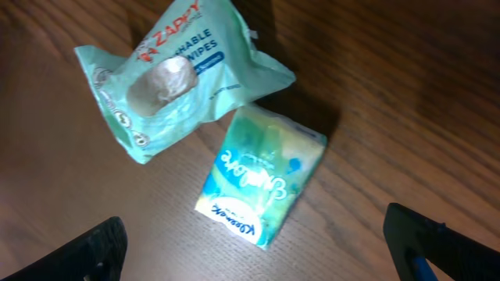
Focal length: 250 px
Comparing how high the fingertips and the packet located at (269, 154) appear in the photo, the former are lower.
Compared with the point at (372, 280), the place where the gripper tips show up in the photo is higher.
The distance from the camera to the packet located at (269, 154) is 13.5 cm.
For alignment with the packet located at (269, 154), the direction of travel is right.
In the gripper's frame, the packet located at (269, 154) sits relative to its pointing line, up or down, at 0.7 cm up.
